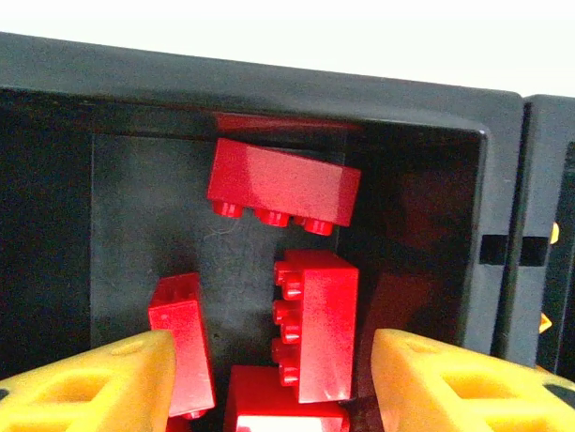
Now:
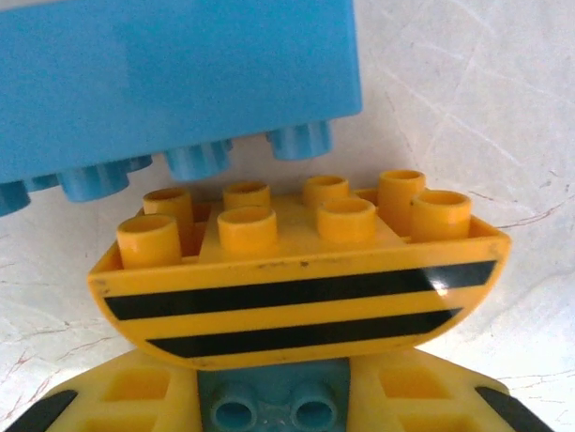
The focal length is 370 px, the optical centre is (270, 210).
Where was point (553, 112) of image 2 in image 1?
out of view
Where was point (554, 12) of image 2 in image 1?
out of view
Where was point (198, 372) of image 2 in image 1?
on the gripper
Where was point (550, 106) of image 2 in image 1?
out of view
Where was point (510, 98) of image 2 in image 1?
out of view
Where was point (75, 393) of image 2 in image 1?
on the gripper
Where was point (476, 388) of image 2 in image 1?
on the gripper
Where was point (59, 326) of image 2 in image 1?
out of view
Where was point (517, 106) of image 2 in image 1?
out of view
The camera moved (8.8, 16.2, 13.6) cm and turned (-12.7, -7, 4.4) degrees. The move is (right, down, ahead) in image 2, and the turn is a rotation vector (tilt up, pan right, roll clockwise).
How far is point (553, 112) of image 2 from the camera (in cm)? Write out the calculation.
Match in image 1: out of view, so can't triangulate
Depth ~ 8.1 cm
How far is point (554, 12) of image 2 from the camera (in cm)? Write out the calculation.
Match in image 1: out of view, so can't triangulate
Depth ~ 7.4 cm
